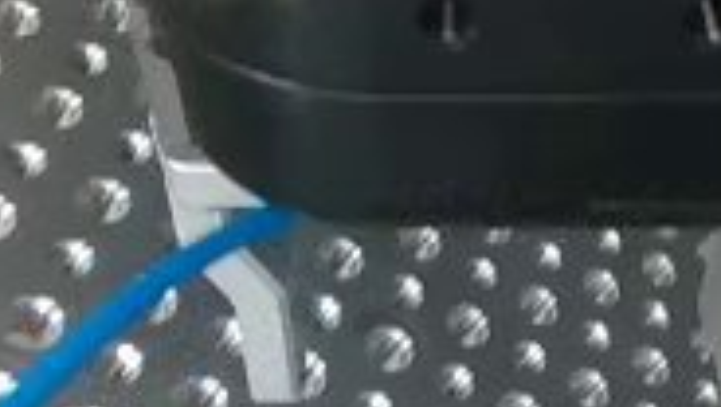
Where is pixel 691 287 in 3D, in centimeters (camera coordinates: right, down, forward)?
(7.5, 1.9, 26.6)

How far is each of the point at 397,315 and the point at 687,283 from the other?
82 mm

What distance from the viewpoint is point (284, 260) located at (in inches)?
8.49

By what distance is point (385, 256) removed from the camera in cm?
22.9

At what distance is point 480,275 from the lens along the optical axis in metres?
0.239

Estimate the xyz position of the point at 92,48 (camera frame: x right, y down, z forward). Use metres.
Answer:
(-0.049, -0.028, 0.226)

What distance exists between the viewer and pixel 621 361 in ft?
0.791

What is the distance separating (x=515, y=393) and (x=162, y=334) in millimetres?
69

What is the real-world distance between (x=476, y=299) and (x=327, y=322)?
3.4 cm

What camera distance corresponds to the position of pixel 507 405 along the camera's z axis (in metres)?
0.221

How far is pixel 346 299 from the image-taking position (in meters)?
0.217

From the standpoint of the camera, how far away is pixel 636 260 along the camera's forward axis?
10.36 inches

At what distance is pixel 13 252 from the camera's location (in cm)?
19.2

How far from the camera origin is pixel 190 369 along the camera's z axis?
0.193 metres

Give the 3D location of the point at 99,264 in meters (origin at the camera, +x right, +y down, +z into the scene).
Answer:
(-0.043, 0.010, 0.198)
